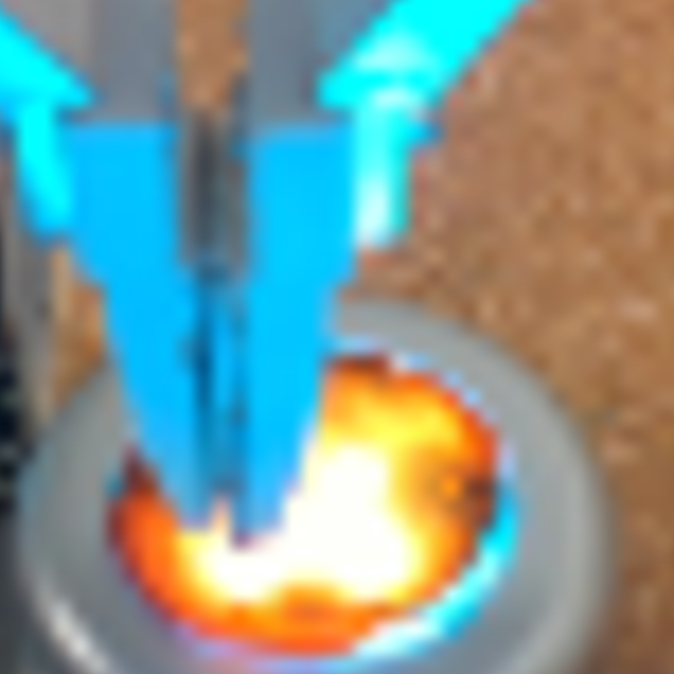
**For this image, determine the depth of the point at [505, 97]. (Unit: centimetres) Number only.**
30.3

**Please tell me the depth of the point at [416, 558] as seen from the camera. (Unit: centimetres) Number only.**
19.4

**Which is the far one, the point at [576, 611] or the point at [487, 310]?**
point at [487, 310]

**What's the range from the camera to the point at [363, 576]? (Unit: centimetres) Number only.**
19.2

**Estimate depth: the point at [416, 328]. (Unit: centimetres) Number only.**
22.1

